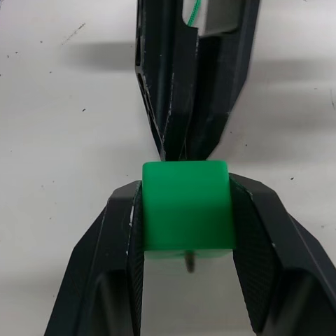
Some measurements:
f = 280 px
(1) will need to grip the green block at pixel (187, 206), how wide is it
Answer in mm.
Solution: Probably around 26 mm.
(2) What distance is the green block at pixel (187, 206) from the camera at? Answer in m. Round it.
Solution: Looks like 0.08 m.
